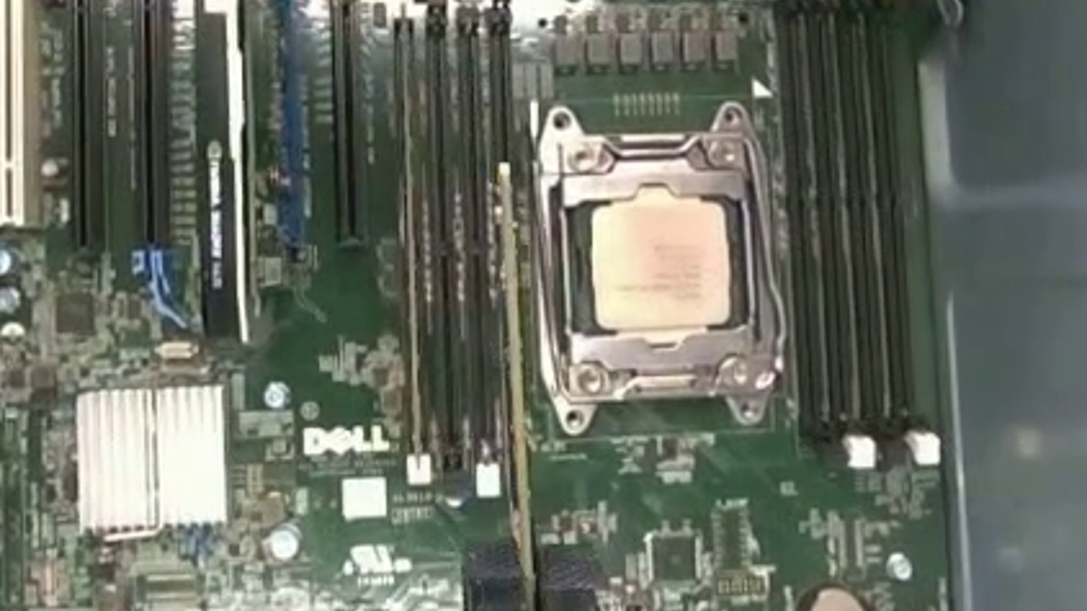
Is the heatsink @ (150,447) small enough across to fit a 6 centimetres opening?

yes

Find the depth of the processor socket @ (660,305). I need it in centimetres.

approx. 31.9 centimetres

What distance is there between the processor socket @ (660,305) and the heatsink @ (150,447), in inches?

approx. 6.4 inches

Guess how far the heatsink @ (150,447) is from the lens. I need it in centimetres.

approx. 30.7 centimetres

